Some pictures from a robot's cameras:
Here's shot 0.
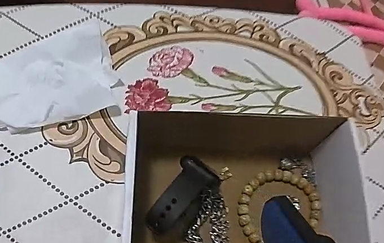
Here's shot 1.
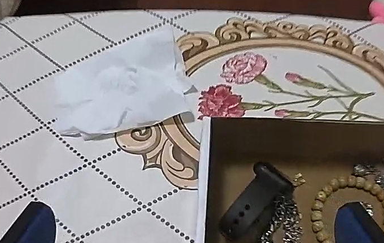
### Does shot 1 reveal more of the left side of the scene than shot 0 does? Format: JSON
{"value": "yes"}

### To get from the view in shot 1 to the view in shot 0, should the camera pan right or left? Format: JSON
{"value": "right"}

